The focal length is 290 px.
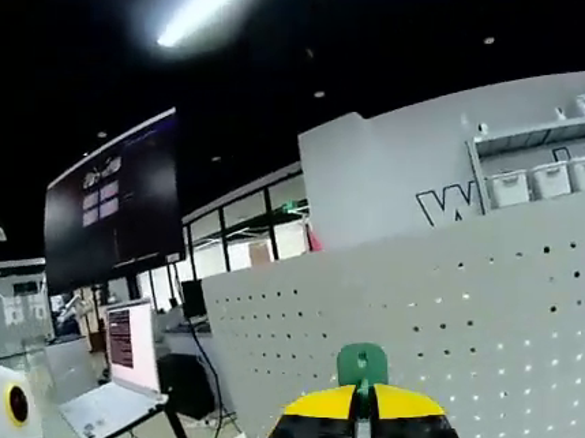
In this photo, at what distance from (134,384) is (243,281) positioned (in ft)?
1.875

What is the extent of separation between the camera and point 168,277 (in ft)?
17.636

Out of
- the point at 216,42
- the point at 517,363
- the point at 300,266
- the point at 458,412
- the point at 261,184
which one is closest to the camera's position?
the point at 517,363

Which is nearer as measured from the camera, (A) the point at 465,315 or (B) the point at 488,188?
(A) the point at 465,315

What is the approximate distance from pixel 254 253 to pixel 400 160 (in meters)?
2.678

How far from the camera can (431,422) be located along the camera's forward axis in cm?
6.1

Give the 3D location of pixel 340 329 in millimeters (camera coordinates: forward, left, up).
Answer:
(280, -47, -114)

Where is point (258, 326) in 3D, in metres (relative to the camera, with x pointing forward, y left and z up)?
(0.355, 0.048, -0.137)

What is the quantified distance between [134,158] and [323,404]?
693 millimetres

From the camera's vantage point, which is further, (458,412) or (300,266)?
(300,266)

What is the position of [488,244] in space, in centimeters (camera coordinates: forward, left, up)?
(19.6, -15.9, -1.8)

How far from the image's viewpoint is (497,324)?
18.5 cm

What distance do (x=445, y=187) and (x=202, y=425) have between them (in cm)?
299.9

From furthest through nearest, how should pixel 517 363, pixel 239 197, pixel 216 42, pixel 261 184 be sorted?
pixel 239 197
pixel 261 184
pixel 216 42
pixel 517 363

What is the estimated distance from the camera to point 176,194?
57.3 cm

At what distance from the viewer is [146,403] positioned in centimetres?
52.8

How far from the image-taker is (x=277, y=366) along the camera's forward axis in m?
0.336

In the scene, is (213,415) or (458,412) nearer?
(458,412)

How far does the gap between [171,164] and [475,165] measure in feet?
6.379

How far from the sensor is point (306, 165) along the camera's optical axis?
3154mm

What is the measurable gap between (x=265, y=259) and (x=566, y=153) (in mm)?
4113

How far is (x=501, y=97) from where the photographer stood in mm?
2098

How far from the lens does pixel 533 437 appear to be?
0.140 metres
